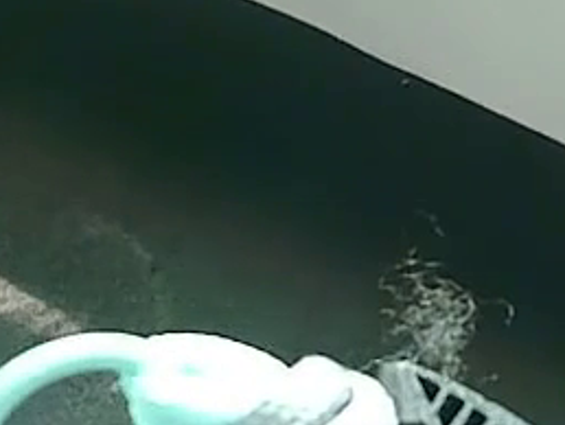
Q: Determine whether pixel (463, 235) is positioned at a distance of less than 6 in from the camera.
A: nope
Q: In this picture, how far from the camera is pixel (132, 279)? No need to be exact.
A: 15 in
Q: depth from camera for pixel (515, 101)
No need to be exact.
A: 16 in
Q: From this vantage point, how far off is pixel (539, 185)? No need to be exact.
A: 16 in
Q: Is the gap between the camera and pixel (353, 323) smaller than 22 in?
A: yep
